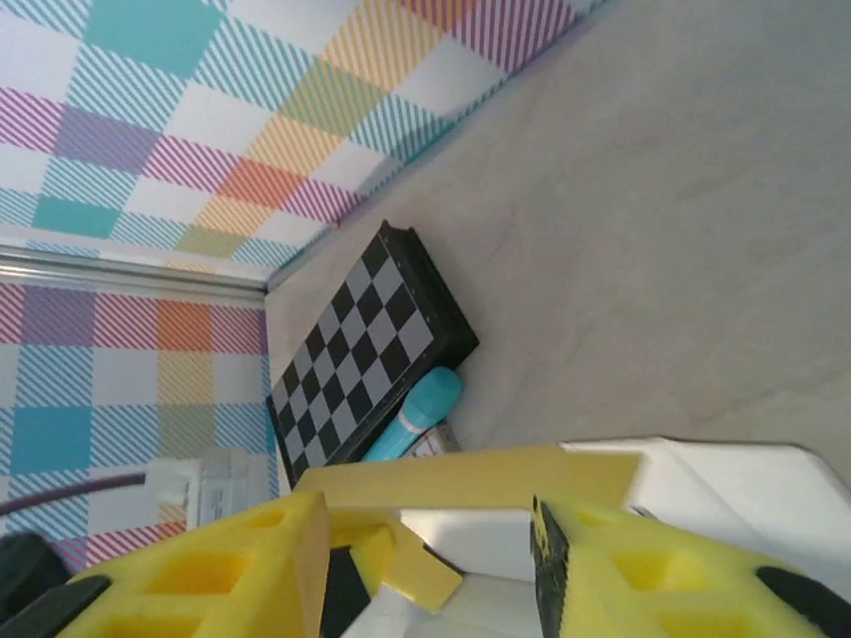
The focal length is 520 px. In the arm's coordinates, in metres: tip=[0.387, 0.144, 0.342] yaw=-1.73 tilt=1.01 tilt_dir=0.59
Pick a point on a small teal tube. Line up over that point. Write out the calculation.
Small teal tube: pixel (435, 392)
Spot straight below the gripper: (833, 452)
Error right in the picture ≈ -0.303 m
Error up in the picture ≈ 0.055 m
Picture right, in the arm's axes = (cos(yaw), sin(yaw)) = (cos(-1.73), sin(-1.73)) = (-0.159, -0.987)
Picture up, in the arm's axes = (-sin(yaw), cos(yaw)) = (0.987, -0.159)
Move = error right * picture right + error up * picture up = -0.303 * (-0.159, -0.987) + 0.055 * (0.987, -0.159) = (0.102, 0.290) m
New position = tip + move = (0.387, 0.144) + (0.102, 0.290) = (0.489, 0.434) m
Length of the move = sqrt(0.102^2 + 0.290^2) = 0.307 m
Lined up before the move (within 0.02 m)? 0.307 >= 0.02, so no
